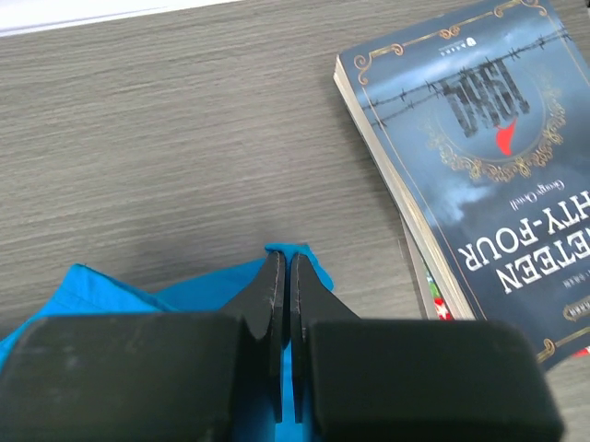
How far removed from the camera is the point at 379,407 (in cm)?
3.0

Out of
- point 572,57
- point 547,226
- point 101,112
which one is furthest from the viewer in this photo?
point 101,112

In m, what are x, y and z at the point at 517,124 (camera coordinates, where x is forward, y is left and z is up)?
(0.214, -0.132, 0.057)

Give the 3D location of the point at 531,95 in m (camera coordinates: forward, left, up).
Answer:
(0.218, -0.143, 0.077)

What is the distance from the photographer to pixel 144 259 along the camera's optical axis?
0.241 meters

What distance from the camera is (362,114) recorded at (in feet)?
0.701

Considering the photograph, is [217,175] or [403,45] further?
[217,175]

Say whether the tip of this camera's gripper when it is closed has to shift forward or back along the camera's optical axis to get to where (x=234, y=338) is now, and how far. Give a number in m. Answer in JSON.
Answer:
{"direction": "back", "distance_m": 0.112}

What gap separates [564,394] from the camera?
22.7cm

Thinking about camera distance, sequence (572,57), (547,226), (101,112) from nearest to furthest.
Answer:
(547,226) < (572,57) < (101,112)

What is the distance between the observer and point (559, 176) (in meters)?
0.210

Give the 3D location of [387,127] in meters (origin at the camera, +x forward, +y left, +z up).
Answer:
(0.211, -0.053, 0.055)

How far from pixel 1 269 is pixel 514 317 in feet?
1.050

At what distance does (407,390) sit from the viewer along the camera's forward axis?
0.031 metres

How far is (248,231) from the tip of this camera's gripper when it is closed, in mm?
99

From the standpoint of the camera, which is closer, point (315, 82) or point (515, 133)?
point (515, 133)

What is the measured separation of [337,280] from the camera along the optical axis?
0.238 metres

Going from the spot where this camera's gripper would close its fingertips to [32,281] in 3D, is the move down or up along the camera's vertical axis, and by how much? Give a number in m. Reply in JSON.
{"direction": "down", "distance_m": 0.023}

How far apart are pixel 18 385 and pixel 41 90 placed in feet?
0.992

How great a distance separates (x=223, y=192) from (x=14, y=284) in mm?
152

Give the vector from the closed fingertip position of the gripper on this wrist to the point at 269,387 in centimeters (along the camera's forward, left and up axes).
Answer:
(-8.9, 0.2, -1.0)

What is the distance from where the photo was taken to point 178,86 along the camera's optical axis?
261 mm

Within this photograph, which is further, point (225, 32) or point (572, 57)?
point (225, 32)

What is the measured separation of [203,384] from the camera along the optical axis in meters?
0.031

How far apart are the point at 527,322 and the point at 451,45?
6.60 inches

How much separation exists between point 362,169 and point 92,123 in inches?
7.68
